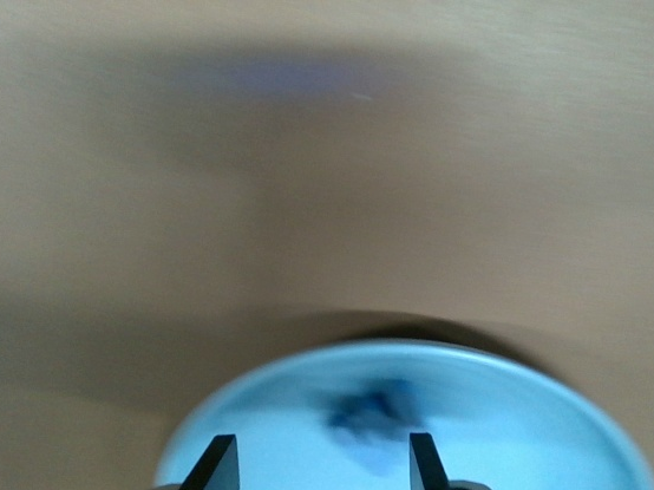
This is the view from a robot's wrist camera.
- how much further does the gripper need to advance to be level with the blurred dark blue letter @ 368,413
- 1.5 centimetres
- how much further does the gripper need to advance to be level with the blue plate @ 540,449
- 1.1 centimetres
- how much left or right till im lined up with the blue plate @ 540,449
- right: 8.3 centimetres
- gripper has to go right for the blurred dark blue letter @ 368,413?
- yes
